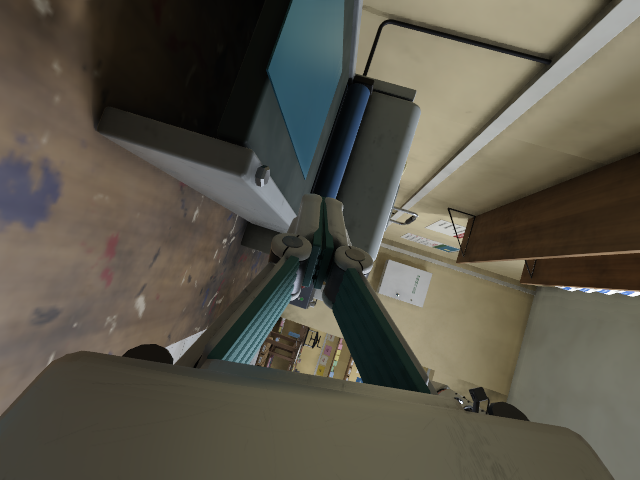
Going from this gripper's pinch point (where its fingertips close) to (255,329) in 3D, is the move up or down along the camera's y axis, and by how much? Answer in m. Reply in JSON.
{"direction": "down", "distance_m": 0.036}

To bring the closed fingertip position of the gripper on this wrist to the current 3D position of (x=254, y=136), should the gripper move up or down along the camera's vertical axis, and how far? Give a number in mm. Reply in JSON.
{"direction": "up", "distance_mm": 54}

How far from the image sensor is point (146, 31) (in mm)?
192

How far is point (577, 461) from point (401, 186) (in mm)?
1544

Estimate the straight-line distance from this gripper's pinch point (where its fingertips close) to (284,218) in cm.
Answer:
14.2

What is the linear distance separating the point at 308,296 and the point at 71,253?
8.771 ft

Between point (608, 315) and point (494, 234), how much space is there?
5.771 ft

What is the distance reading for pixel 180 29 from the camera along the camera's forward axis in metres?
0.219

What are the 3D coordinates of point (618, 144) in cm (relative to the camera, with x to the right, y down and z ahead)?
(73.3, -23.5, 73.8)

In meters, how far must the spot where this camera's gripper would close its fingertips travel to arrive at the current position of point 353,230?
0.318

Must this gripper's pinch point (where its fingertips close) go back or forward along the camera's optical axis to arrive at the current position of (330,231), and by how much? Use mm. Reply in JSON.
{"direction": "back", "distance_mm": 31}

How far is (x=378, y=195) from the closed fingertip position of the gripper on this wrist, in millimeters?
337

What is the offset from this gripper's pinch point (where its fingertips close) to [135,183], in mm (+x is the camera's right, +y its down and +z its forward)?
(-136, -34, 52)

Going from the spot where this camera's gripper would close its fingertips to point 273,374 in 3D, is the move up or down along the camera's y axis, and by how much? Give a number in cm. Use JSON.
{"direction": "down", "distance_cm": 3.5}

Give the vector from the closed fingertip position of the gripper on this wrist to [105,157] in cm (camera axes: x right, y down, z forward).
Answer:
(-13.6, -4.4, 1.9)

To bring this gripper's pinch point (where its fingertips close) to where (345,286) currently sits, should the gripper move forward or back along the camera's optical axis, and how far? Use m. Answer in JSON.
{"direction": "back", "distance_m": 0.052}

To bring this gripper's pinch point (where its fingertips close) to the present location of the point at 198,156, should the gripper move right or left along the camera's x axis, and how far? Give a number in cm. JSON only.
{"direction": "left", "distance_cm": 6.9}

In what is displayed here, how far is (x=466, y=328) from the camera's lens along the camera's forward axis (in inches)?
122.31

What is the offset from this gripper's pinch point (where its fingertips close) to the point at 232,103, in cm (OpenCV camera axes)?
(-5.0, -7.1, 0.3)

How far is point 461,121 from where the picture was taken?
2.785 ft
